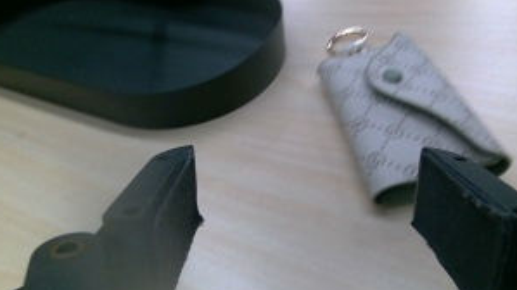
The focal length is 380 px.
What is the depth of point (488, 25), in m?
0.27
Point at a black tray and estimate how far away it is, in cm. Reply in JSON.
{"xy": [137, 44], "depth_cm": 30.4}
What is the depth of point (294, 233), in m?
0.18
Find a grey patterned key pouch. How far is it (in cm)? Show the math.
Pixel: (403, 113)
Edge pixels: (347, 133), (454, 88)
Span in pixels = √((454 − 347)² + (133 − 88)²) = 116 px
Real span ≈ 6.1 cm
Depth = focal length × real span / span in pixels = 380 × 6.1 / 116 = 20.0 cm
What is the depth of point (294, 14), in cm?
31.1
